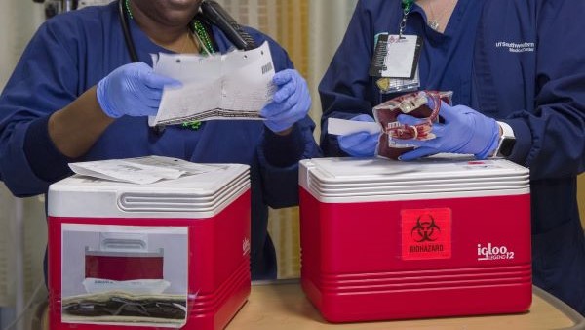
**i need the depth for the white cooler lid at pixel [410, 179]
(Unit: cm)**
Approximately 154.8 cm.

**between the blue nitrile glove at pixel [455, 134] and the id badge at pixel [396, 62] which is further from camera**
The id badge lies farther out.

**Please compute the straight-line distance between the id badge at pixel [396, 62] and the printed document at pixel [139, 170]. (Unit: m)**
Around 0.593 m, point to point.

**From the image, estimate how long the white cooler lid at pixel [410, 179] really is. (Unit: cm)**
I make the white cooler lid at pixel [410, 179] about 33.6 cm.

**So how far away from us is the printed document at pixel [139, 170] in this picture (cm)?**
Maybe 159.5 cm.

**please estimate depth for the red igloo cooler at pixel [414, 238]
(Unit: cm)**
Approximately 156.2 cm.

